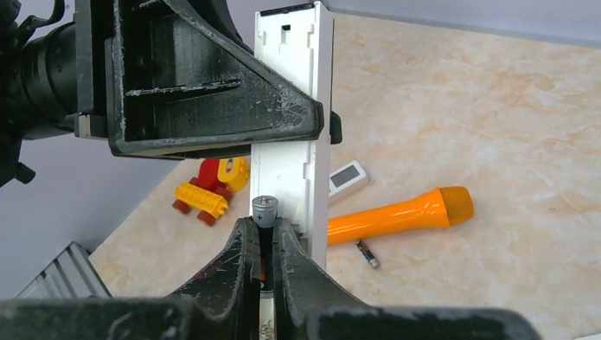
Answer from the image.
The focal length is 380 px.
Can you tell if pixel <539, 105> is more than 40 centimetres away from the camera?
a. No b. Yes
b.
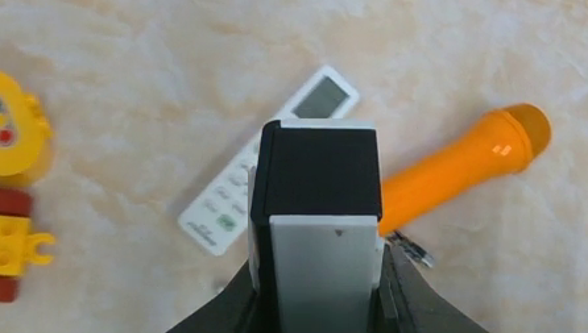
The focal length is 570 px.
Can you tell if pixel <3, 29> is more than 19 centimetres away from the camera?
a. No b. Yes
b.
